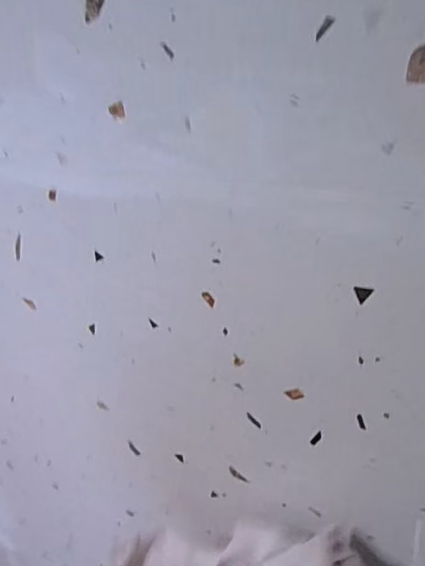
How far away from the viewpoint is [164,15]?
0.28 m

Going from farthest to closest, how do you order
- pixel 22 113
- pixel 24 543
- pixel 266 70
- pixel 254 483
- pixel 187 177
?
pixel 24 543 > pixel 254 483 > pixel 22 113 > pixel 187 177 > pixel 266 70

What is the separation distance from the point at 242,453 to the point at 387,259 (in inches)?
8.17

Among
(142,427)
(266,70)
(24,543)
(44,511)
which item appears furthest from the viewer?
(24,543)

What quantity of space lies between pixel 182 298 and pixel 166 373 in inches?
3.10

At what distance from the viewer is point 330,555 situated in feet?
1.16

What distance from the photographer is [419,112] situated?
0.24 m

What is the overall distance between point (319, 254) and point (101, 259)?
16.7cm

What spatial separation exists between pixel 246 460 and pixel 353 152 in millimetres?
256

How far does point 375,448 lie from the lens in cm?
34.1

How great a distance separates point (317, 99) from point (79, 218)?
194 millimetres

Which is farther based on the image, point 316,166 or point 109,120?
point 109,120

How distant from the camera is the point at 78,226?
383mm

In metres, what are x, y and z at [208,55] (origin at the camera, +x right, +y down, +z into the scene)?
(-0.002, -0.114, 0.274)

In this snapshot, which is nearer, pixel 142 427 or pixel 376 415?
pixel 376 415

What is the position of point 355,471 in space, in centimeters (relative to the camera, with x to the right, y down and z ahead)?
(9.6, 12.7, 36.0)

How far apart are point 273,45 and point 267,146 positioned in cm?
4.7

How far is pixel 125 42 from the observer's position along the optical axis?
0.29m

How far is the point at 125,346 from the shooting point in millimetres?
422

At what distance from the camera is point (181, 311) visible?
14.60 inches

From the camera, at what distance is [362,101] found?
248mm

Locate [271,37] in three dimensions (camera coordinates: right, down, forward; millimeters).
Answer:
(27, -114, 254)

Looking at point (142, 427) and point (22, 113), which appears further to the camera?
point (142, 427)
